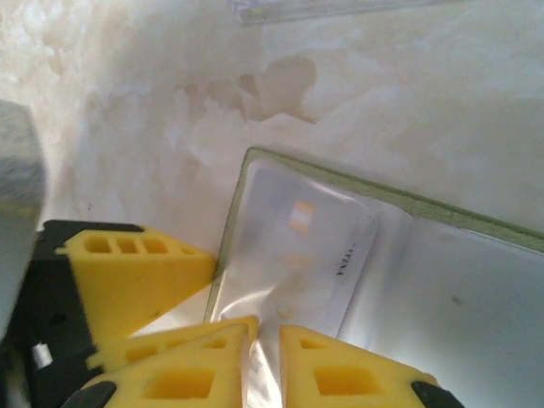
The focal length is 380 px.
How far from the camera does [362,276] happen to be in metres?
0.131

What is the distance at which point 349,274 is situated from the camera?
5.26 inches

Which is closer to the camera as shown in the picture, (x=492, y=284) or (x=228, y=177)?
(x=492, y=284)

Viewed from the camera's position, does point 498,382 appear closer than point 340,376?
No

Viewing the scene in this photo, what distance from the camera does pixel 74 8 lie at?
25.8cm

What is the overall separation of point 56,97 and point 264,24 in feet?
0.628

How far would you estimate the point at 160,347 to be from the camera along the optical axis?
0.111 meters

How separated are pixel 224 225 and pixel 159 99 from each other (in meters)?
0.083

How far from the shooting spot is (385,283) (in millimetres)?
127

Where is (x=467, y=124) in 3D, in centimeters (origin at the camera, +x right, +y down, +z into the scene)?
(6.0, -2.4, 11.5)

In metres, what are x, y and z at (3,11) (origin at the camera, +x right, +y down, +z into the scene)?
(-0.248, -0.177, 0.334)

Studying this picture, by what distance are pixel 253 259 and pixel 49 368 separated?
85 millimetres

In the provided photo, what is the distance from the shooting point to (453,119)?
11.7 centimetres

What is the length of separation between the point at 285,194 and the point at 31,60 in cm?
27.3

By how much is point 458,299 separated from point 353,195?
47mm

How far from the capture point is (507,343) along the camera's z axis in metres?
0.107

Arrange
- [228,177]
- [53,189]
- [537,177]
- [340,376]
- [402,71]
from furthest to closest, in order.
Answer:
[53,189] → [228,177] → [402,71] → [537,177] → [340,376]

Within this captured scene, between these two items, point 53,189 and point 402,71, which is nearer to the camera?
point 402,71

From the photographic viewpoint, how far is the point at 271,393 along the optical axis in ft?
0.490

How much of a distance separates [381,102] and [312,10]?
0.049 metres

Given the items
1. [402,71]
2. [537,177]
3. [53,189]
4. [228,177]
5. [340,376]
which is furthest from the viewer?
[53,189]

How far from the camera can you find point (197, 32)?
184 mm

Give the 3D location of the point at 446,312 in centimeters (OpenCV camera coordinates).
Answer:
(5.4, 3.4, 11.7)
